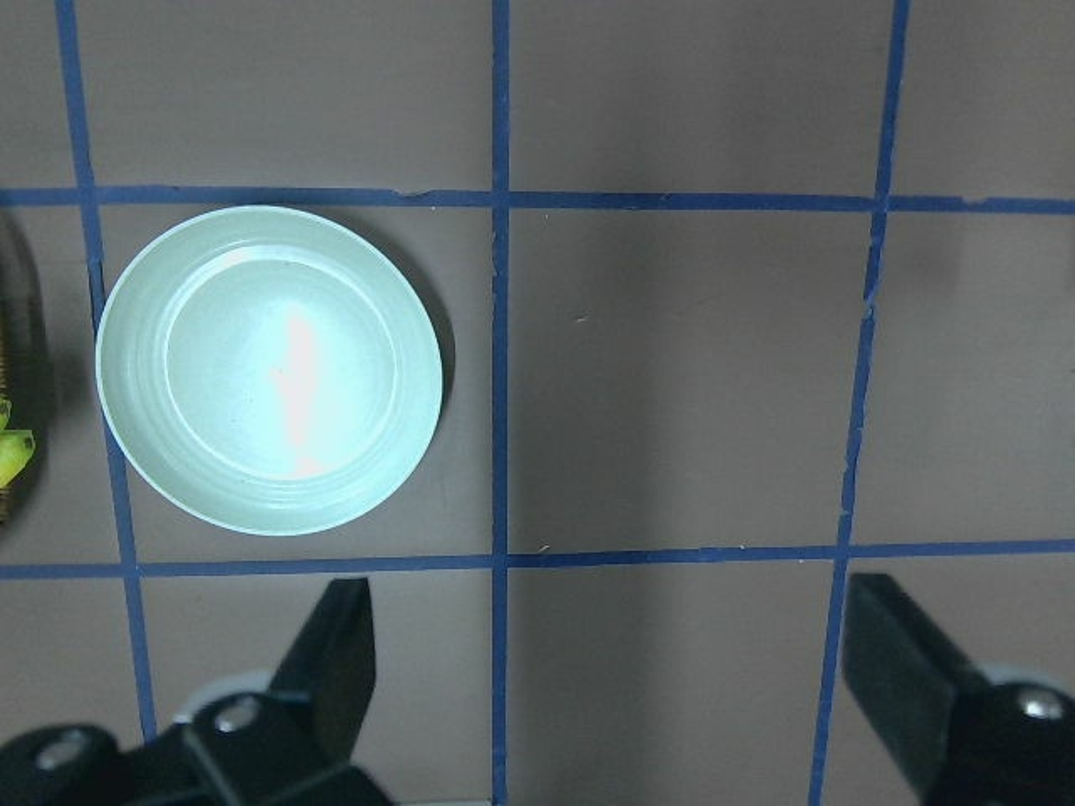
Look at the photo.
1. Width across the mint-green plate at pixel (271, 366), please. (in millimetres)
199 millimetres.
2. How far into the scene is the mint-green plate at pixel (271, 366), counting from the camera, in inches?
18.8 inches.
